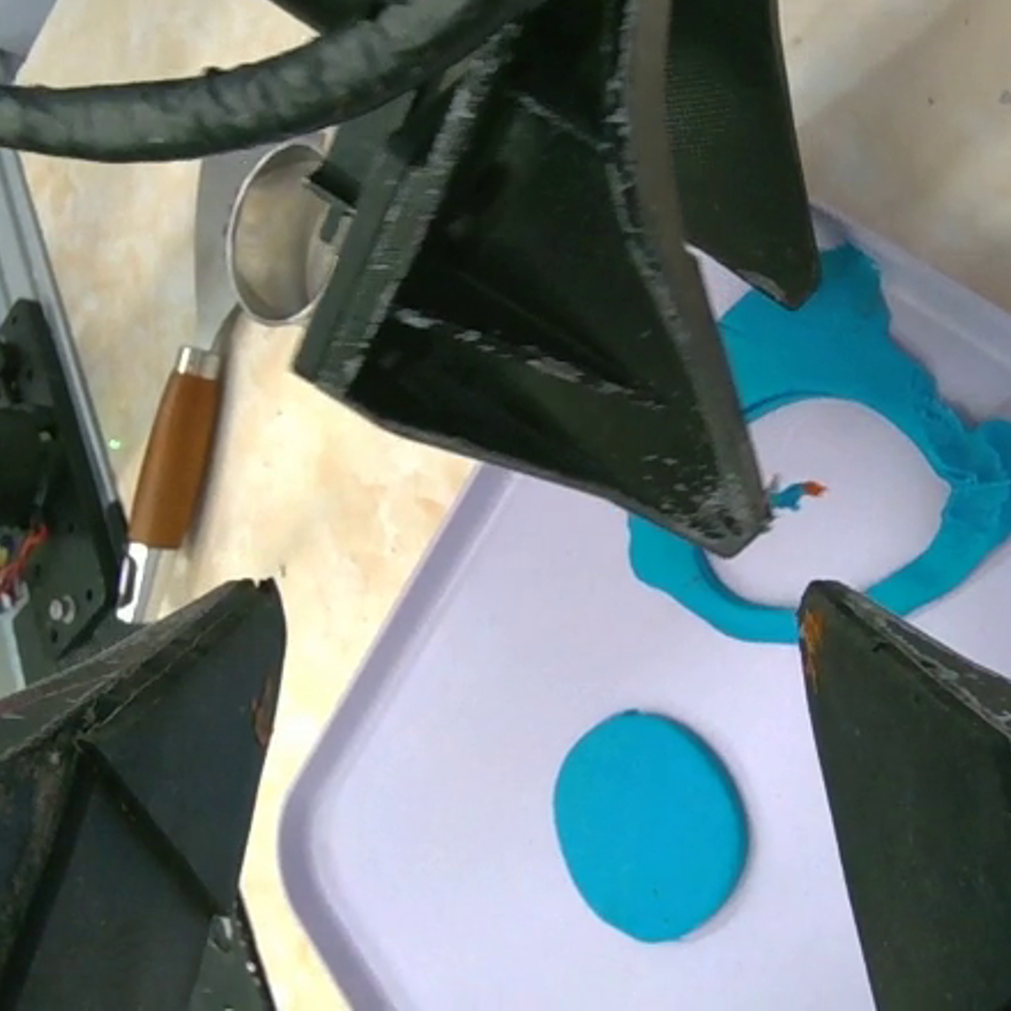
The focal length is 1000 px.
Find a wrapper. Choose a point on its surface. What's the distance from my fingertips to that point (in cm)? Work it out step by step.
Where the fingertips would meet: pixel (533, 603), depth ≈ 14.9 cm
Wrapper: pixel (650, 825), depth ≈ 28.5 cm
Ahead = object depth - fingertip depth = 28.5 - 14.9 = 13.6 cm
Right of the fingertips ≈ 3.0 cm
Down from the fingertips ≈ 8.3 cm
Straight-line distance = sqrt(ahead^2 + right^2 + down^2) = sqrt(13.6^2 + 3.0^2 + 8.3^2) = 16.2 cm
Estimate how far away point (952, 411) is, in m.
0.245
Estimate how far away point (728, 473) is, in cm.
17.3
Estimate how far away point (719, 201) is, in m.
0.243
